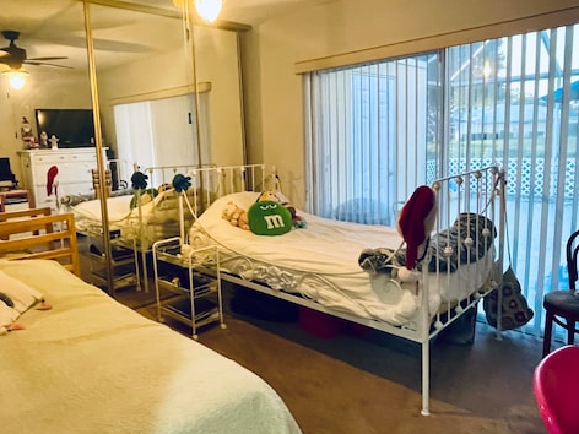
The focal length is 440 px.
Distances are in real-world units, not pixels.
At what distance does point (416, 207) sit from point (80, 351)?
1.47m

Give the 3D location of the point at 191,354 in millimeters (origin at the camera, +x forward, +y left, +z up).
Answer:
(1599, 361, -506)

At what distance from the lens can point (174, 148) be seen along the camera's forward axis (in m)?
3.69

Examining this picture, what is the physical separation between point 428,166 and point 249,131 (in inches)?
71.5

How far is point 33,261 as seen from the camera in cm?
261

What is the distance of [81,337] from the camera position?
1.74 m

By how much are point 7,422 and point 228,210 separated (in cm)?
225

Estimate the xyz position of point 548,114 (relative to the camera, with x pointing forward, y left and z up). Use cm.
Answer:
(264, -150, 60)

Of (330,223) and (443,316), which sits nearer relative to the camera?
(443,316)

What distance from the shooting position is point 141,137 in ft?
11.4

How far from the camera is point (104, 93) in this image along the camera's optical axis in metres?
3.14

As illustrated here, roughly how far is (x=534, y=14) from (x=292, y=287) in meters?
2.09

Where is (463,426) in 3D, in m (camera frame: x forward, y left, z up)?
(2.07, -0.78, -0.94)

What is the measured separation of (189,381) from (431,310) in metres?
1.19

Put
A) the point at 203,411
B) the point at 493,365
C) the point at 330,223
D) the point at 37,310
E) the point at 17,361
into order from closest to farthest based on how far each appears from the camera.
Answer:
the point at 203,411, the point at 17,361, the point at 37,310, the point at 493,365, the point at 330,223

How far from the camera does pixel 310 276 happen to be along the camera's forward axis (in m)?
2.46

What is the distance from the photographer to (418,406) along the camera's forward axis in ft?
7.26

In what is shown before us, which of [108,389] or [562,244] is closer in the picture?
[108,389]

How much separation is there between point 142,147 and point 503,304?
2820mm

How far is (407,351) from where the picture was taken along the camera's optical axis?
2755 millimetres

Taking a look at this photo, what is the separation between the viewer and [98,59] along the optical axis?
311 centimetres

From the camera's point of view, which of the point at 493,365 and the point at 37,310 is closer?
the point at 37,310

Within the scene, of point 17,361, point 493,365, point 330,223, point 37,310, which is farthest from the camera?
point 330,223
